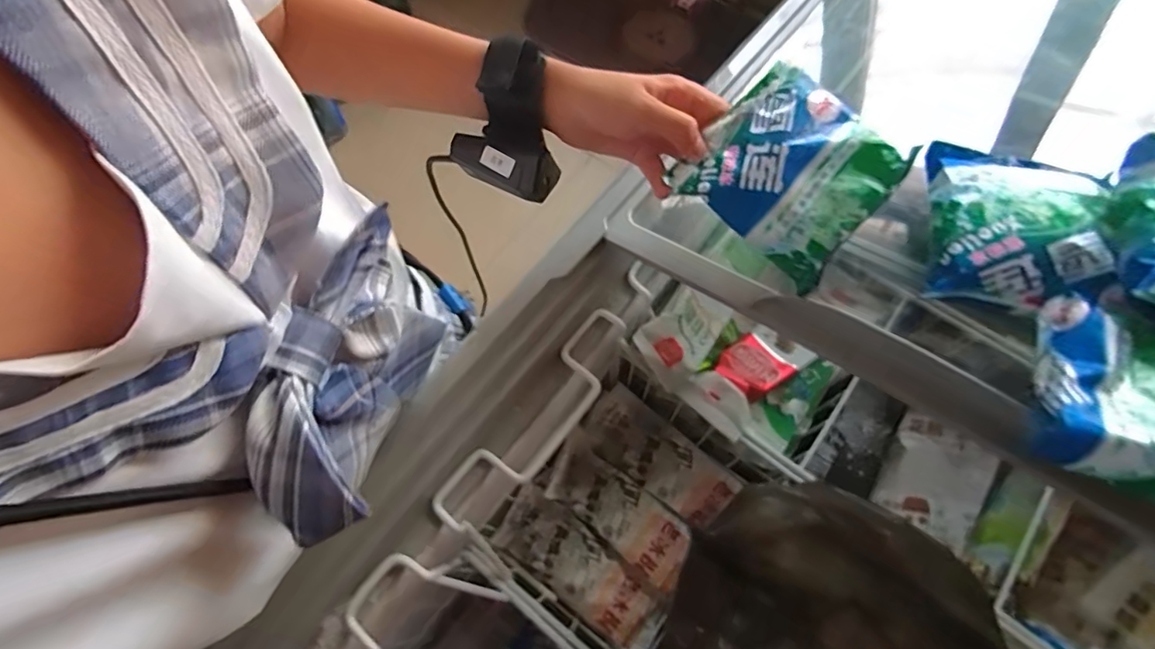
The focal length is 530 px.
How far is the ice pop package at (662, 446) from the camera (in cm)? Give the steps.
Endpoints: (593, 407), (721, 511)
Actual span ≈ 16.2 cm
Apparent span = √((721 − 593)² + (511 − 407)²) = 165 px
Distance = focal length × actual span / apparent span = 530 × 16.2 / 165 = 52.0 cm
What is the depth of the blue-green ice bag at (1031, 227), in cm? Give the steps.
Endpoints: (927, 258), (1114, 258)
Actual span ≈ 11.0 cm
Apparent span = 1114 − 927 = 187 px
Distance = focal length × actual span / apparent span = 530 × 11.0 / 187 = 31.2 cm
